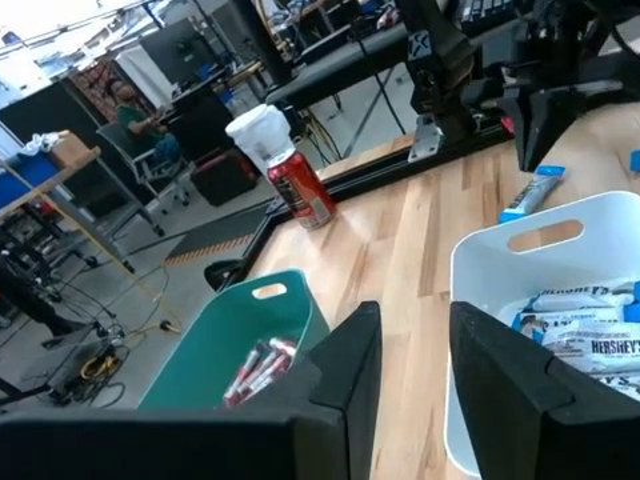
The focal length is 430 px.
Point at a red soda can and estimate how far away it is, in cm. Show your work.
Position in the image: (291, 175)
Endpoints: (280, 157), (323, 224)
Span in pixels = sqrt((323 - 280)**2 + (224 - 157)**2) = 80 px
Real span ~ 12.2 cm
Distance = focal length * real span / span in pixels = 430 * 12.2 / 80 = 65.6 cm
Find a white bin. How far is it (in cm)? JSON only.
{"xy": [499, 278], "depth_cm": 36.0}
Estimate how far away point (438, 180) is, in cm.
62.6
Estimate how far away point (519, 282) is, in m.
0.359
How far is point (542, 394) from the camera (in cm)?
6.2
